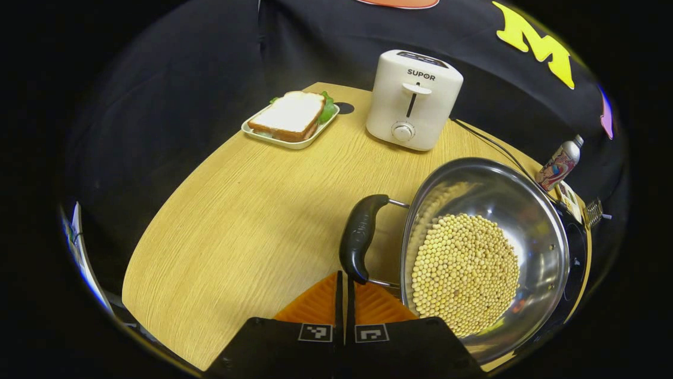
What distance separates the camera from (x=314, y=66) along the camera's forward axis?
1.522 ft

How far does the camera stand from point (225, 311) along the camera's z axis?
0.420ft

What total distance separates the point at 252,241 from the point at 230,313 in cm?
9.3

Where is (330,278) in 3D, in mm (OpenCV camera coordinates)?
(-6, 75, 128)

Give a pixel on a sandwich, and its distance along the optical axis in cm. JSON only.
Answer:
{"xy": [290, 119], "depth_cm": 25.4}

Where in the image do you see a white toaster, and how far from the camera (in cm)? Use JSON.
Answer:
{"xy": [413, 98], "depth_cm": 20.2}

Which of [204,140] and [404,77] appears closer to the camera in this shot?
[404,77]

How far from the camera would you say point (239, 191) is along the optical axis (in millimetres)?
216

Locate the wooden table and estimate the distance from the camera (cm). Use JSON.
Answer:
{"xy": [238, 226], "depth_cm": 18.8}

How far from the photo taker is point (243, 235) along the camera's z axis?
182mm

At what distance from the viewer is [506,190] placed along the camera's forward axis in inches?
6.74

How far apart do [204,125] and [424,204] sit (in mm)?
633

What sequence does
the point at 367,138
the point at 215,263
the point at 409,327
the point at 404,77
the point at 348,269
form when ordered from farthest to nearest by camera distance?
the point at 367,138
the point at 404,77
the point at 215,263
the point at 348,269
the point at 409,327

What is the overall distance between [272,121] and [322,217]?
0.573 ft

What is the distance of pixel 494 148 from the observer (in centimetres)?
31.9

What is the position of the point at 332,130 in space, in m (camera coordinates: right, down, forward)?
(-0.007, -0.110, 0.297)

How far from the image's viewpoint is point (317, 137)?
282 mm

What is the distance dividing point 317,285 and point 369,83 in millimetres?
557

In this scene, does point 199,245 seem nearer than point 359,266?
No

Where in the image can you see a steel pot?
(537, 214)

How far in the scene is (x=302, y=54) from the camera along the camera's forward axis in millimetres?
431
